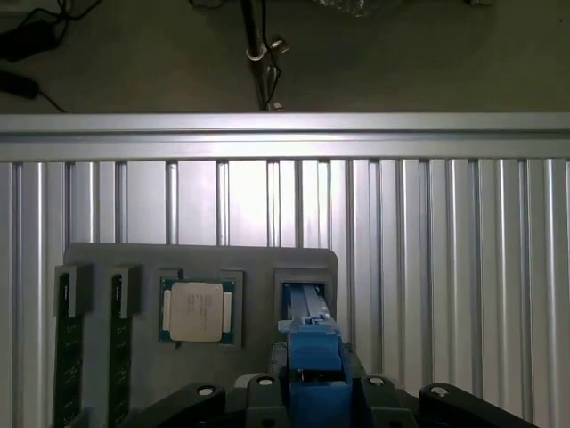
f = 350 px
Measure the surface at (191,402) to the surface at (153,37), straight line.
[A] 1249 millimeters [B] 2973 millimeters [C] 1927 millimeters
A
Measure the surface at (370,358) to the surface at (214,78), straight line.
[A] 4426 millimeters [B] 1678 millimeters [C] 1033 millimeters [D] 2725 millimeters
C
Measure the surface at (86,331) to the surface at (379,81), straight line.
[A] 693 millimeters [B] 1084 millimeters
B
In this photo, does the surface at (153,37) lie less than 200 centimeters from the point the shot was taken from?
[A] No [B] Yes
B
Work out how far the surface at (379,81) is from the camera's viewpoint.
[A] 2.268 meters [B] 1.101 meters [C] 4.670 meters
B
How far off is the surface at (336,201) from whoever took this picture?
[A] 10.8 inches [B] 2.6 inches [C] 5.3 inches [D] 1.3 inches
A
